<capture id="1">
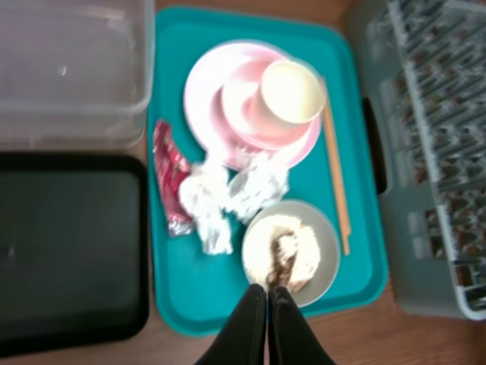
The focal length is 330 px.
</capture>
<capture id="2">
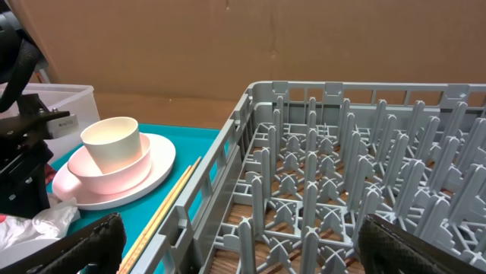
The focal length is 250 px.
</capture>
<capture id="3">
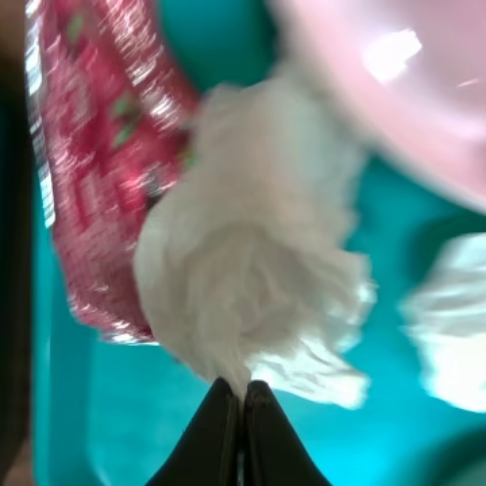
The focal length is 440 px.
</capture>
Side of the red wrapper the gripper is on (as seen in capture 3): right
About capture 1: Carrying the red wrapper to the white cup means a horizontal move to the right in the frame.
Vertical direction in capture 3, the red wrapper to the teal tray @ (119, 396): down.
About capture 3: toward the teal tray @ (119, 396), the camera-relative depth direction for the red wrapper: farther
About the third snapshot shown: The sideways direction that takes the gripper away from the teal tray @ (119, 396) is right.
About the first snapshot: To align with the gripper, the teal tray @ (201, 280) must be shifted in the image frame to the right.
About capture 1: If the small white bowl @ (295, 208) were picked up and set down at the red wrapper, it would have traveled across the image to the left.
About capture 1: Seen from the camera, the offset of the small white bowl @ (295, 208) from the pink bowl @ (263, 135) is 39 millimetres to the right, 91 millimetres down and 16 millimetres back.
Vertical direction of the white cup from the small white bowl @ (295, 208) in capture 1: up
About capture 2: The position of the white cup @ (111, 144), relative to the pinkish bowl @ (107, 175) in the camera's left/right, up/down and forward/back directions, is 11 millimetres to the right, 41 millimetres up and 11 millimetres back.
